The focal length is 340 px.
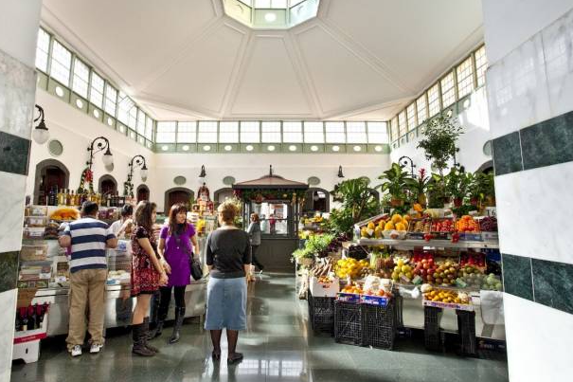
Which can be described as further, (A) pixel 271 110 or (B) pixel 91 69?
(A) pixel 271 110

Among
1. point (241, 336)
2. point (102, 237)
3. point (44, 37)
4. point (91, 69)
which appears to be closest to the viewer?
point (102, 237)

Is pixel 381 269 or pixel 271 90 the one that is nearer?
pixel 381 269

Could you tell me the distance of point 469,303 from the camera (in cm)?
372

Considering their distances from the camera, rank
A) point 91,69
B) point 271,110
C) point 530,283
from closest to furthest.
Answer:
point 530,283, point 91,69, point 271,110

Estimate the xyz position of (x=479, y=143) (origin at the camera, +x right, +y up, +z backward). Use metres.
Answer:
(5.23, 1.30, -9.40)

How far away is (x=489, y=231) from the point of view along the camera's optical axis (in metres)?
3.85

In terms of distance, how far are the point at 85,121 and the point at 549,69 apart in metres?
11.1

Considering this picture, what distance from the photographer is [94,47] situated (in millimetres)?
9391

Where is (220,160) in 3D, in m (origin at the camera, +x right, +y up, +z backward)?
(-3.11, 1.42, -15.49)

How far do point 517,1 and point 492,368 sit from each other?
11.0 ft

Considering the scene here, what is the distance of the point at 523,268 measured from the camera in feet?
4.34

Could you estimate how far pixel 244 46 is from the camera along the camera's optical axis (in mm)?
11610

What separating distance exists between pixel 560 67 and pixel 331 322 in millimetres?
3849

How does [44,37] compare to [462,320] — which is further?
[44,37]

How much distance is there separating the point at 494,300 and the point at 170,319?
3.91m

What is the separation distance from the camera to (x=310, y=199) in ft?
43.7

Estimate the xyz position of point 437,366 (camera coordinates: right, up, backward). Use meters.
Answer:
(1.45, -1.70, -3.42)

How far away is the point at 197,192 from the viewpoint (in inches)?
590

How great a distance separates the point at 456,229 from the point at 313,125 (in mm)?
12554

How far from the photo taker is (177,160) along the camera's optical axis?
15.4 metres

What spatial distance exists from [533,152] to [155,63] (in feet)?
39.0

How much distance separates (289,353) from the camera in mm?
3677
